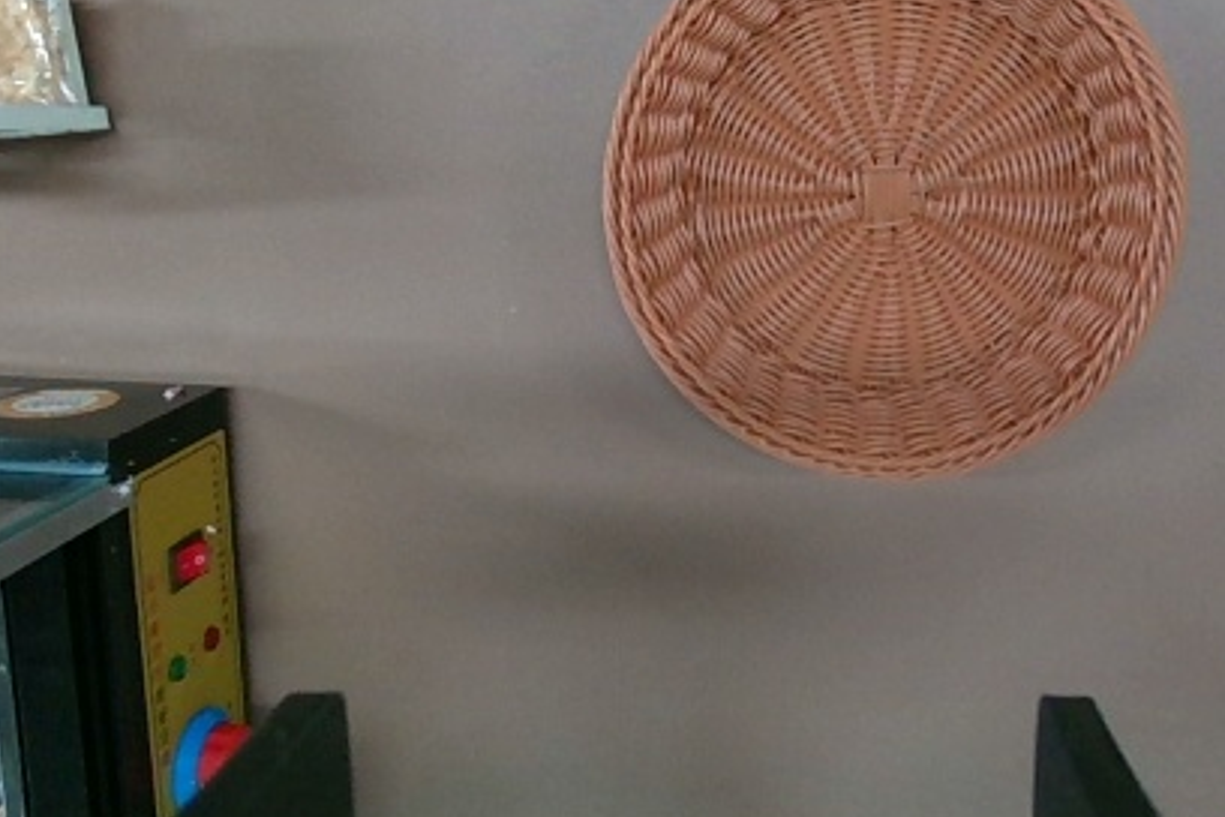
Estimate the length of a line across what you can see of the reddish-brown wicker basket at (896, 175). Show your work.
Real span ~ 28.9 cm
Edge pixels: (607, 187), (1184, 187)
Span in pixels = 1184 - 607 = 577 px
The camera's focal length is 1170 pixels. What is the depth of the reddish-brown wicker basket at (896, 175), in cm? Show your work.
Distance = focal length * real span / span in pixels = 1170 * 28.9 / 577 = 58.6 cm
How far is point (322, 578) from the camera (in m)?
0.70
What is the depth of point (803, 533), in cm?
68.3
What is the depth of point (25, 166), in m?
0.66
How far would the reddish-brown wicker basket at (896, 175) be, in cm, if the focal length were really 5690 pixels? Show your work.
Distance = focal length * real span / span in pixels = 5690 * 28.9 / 577 = 285.0 cm
